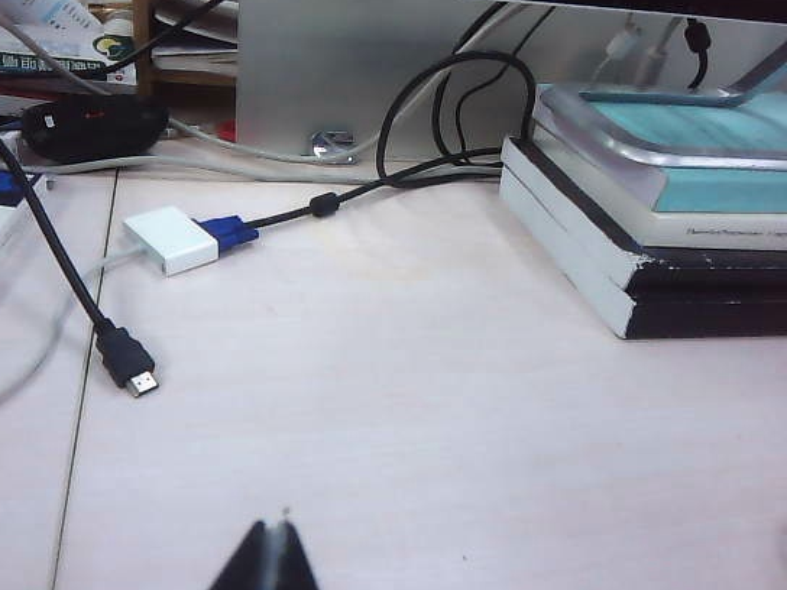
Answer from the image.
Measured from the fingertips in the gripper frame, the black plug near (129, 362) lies 98 mm left, 119 mm down and 208 mm forward.
